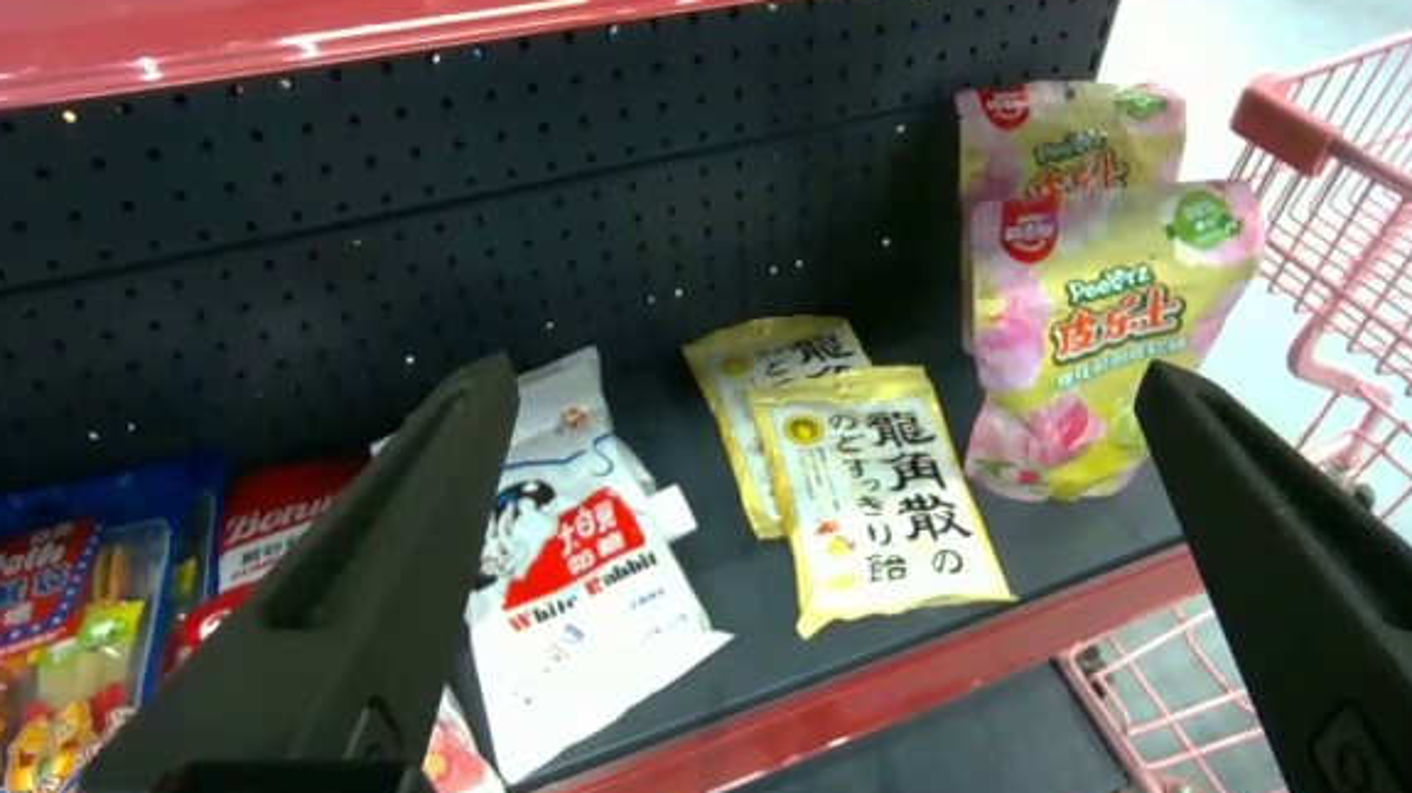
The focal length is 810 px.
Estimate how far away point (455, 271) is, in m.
0.514
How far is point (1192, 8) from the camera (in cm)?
252.5
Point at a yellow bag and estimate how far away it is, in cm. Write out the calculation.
Location: (885, 529)
Edges: (781, 514), (962, 478)
Size in pixels = sqrt((962 - 781)^2 + (514 - 478)^2) = 185 px
True size: about 12.1 cm
Depth = focal length * true size / size in pixels = 810 * 12.1 / 185 = 53.0 cm
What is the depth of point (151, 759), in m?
0.065
